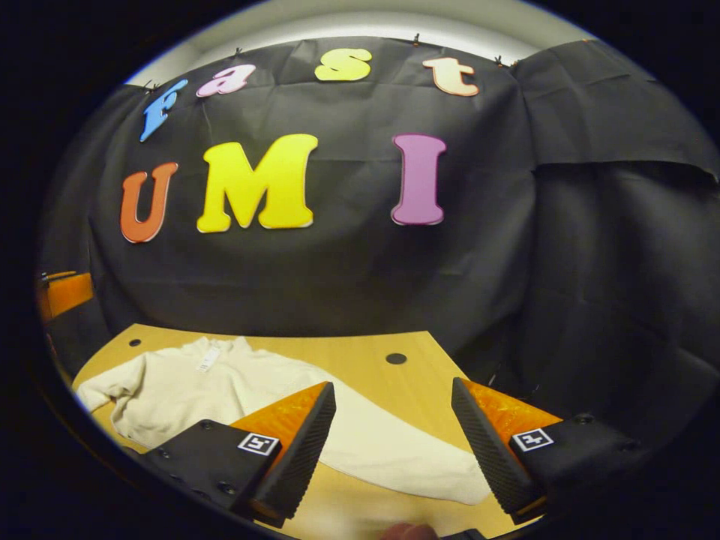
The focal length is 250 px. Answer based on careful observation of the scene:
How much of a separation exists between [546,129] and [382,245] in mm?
736

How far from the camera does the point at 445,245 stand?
2.240ft

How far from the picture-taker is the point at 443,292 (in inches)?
28.07

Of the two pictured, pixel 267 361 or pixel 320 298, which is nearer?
pixel 267 361

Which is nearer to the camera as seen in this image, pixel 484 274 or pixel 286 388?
pixel 286 388

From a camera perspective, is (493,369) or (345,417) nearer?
(345,417)

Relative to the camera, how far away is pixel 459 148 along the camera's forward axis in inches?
24.30

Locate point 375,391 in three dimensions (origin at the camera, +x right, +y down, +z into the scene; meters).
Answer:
(0.024, 0.285, 0.442)

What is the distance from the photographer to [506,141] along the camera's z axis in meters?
0.60

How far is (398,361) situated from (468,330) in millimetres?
306

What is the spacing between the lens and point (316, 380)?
0.47 m

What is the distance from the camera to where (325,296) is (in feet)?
2.24

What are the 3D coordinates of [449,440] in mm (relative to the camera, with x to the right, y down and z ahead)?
(135, 321, 281)

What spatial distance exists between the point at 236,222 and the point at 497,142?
2.873 feet

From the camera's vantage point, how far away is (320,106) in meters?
0.57

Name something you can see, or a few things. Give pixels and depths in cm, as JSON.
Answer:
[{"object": "sleeve", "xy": [399, 450], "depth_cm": 27.4}]

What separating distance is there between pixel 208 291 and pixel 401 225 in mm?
635

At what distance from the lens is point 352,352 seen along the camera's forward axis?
0.60 meters
